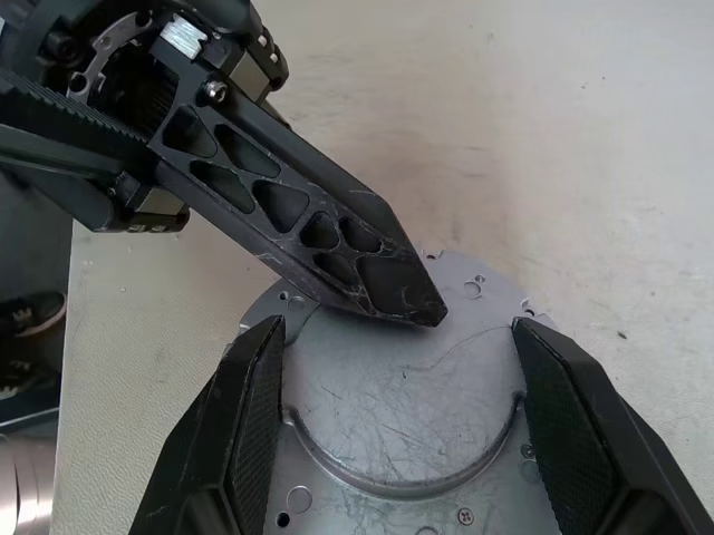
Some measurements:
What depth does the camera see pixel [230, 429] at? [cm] 6.8 centimeters
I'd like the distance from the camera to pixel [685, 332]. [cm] 13.7 centimeters
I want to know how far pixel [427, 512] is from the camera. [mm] 85 millimeters
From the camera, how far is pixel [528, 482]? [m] 0.089 meters
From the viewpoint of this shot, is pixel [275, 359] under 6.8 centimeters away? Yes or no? no
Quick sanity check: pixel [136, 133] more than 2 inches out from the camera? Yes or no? yes
